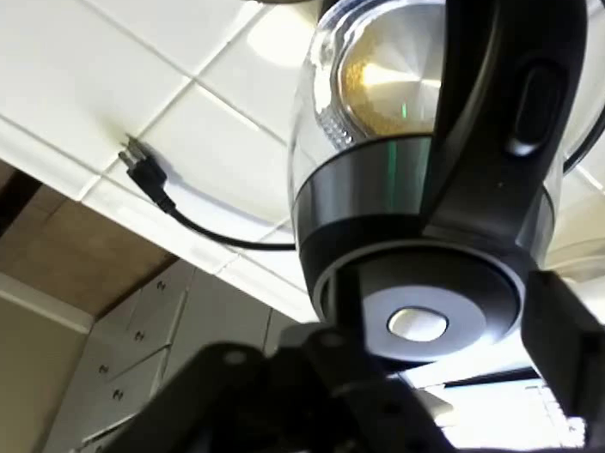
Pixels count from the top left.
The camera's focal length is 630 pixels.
(1) Check which of the button seen at (x=418, y=325) and the handle seen at (x=514, y=60) is farther from the camera.
Solution: button
(2) What is the distance between the handle seen at (x=514, y=60) and the button seen at (x=418, y=325), measured point to point? (Unit: cm) Leave out the unit.
Solution: 12.6
(3) Tell me how far it is between the spot at pixel (x=158, y=157) and the spot at pixel (x=46, y=161). (Unit: cm) Leave out the unit.
Solution: 10.7
(4) Distance from camera: which is greater, the spot at pixel (x=158, y=157) or the spot at pixel (x=90, y=392)?
Solution: spot at pixel (x=90, y=392)
(5) Distance from the spot at pixel (x=129, y=161) to the spot at pixel (x=198, y=328)? (Unit: cm) Leave out the unit.
Solution: 125.2
(6) Check the photo: how much farther is the spot at pixel (x=168, y=263) than the spot at pixel (x=46, y=161)? (Unit: cm) Leave out the unit.
Solution: 173.9
(7) quick check: the spot at pixel (x=198, y=328) or the spot at pixel (x=129, y=161) closer to cam?
Solution: spot at pixel (x=129, y=161)
